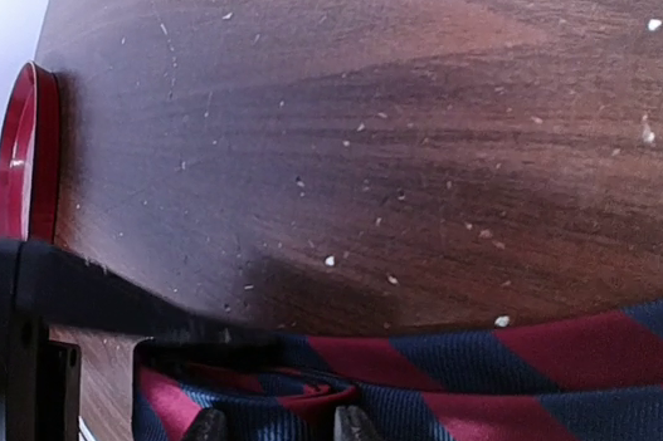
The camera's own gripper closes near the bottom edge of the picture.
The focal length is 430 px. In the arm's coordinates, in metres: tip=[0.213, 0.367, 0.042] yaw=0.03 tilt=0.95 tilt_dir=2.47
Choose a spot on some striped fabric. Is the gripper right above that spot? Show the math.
Striped fabric: pixel (551, 411)
Where the gripper would land: (280, 427)
Error right in the image ≈ 0.056 m
Error up in the image ≈ 0.003 m
Image right, in the arm's axes = (cos(yaw), sin(yaw)) = (cos(0.03), sin(0.03)) = (1.000, 0.030)
Image up, in the arm's axes = (-sin(yaw), cos(yaw)) = (-0.030, 1.000)
Move = error right × image right + error up × image up = 0.056 × (1.000, 0.030) + 0.003 × (-0.030, 1.000) = (0.056, 0.005) m
Goal = tip + move = (0.213, 0.367) + (0.056, 0.005) = (0.269, 0.372) m
Length of the move = √(0.056² + 0.005²) = 0.056 m
Lined up (within 0.02 m)? 0.056 ≥ 0.02, so no
